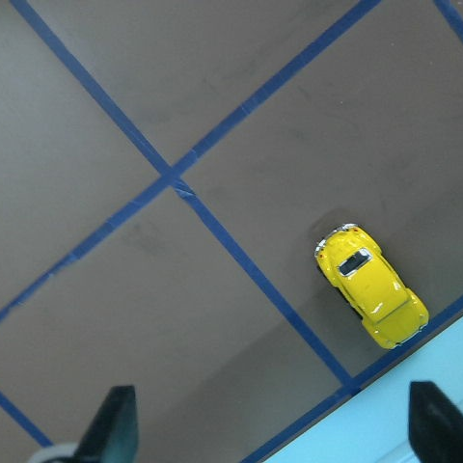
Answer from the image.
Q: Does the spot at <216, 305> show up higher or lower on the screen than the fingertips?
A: Higher.
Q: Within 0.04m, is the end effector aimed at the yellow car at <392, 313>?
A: No.
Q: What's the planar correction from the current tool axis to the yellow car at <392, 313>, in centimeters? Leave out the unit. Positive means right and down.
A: (10.7, 2.5)
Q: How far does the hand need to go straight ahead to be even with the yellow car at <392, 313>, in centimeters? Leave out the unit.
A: 18.2
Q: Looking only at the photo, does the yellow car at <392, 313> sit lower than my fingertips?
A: No.
